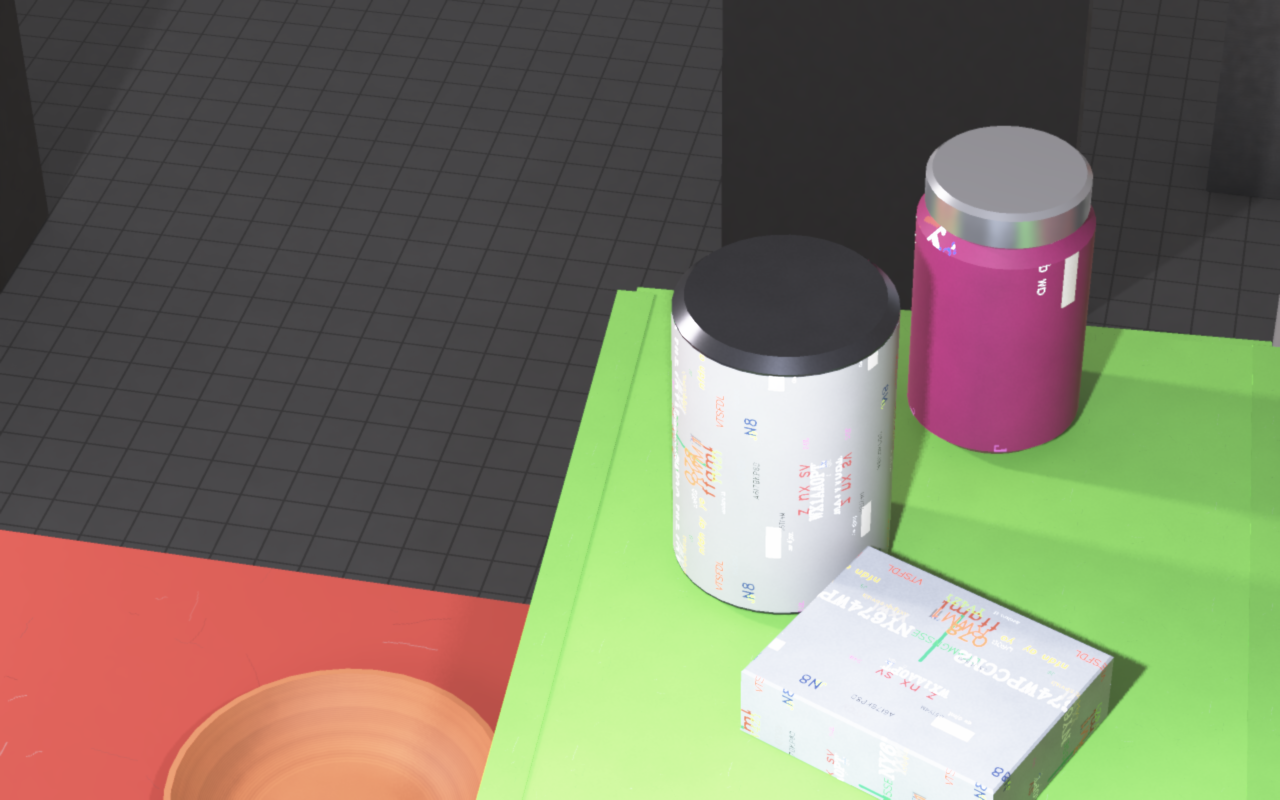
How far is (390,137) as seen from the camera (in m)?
3.28

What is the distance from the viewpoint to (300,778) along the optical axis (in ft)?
4.59

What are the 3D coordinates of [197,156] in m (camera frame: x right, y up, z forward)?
(-0.461, 0.254, 3.257)

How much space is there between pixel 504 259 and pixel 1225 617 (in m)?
2.10

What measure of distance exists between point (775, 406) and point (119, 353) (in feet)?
6.82

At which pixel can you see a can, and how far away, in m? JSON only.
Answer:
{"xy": [781, 418], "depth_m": 0.993}

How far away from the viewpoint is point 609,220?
315.8 centimetres

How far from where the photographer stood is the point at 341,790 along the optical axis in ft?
4.57

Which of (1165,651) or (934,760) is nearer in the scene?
(934,760)

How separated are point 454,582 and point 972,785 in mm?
1803

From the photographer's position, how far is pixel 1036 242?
1.05m

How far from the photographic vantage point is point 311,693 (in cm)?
141.4

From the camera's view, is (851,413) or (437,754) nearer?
(851,413)

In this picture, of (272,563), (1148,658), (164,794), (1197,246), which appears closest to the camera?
(1148,658)

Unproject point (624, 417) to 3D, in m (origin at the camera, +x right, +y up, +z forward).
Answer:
(-0.006, -0.006, 1.135)

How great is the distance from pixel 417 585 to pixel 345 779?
1.34 metres

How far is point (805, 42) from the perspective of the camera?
2.86 meters

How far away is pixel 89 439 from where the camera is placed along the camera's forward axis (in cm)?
289.6
